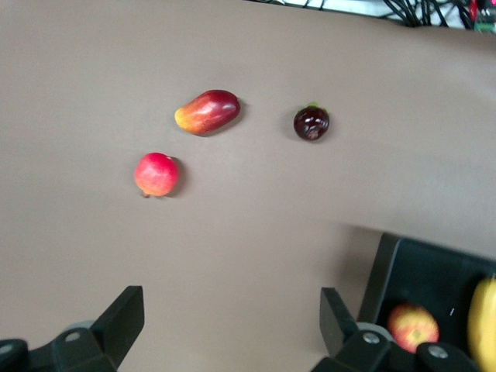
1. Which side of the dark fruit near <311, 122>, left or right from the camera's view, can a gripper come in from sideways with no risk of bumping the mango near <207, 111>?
right
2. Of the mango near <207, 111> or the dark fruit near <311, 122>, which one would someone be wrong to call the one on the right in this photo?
the mango
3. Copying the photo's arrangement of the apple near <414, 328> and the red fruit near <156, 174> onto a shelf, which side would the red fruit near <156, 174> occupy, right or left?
left
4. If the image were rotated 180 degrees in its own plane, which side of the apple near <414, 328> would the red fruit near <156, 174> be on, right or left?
right
